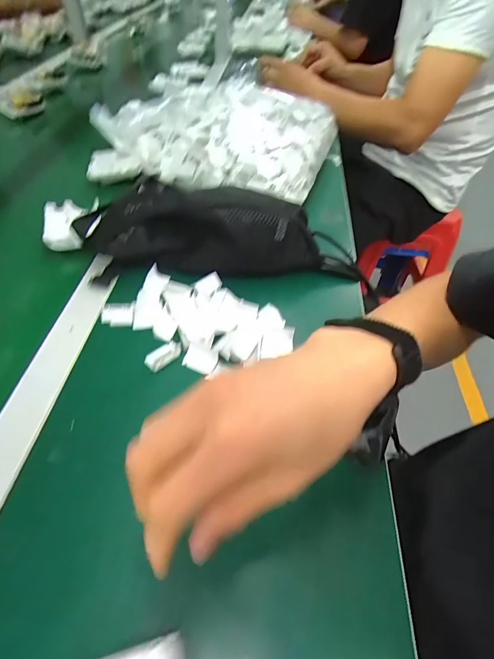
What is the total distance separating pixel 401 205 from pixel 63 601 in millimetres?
940

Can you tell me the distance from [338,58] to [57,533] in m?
1.080

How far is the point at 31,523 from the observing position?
0.868ft

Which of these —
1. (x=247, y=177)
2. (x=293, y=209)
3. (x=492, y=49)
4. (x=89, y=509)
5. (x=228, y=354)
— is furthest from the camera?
(x=492, y=49)

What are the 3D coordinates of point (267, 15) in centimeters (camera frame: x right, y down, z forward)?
(8.9, -138.1, 156.4)

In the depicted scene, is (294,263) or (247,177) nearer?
(294,263)

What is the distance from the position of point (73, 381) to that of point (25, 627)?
0.186 metres

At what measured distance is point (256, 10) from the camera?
1609 millimetres

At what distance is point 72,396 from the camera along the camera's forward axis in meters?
0.334

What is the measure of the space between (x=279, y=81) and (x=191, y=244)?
65.8 cm

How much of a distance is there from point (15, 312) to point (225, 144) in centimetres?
142.9

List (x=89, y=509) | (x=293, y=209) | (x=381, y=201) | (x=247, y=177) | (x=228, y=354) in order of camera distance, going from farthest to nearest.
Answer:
(x=381, y=201), (x=247, y=177), (x=293, y=209), (x=228, y=354), (x=89, y=509)

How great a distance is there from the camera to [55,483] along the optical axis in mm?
279

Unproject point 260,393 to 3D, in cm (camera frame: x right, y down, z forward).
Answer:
(0.7, 3.2, 17.7)

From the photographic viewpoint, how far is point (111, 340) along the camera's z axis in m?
0.373

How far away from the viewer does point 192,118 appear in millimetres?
601

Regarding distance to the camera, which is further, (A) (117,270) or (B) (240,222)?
(A) (117,270)

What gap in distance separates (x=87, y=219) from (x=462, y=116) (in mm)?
768

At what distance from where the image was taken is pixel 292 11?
139.5 centimetres

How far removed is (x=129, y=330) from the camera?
0.380 metres

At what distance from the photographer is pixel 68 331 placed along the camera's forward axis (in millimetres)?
379

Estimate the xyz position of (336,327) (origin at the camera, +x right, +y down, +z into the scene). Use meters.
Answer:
(0.060, -0.001, 0.238)

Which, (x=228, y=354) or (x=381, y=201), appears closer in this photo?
(x=228, y=354)
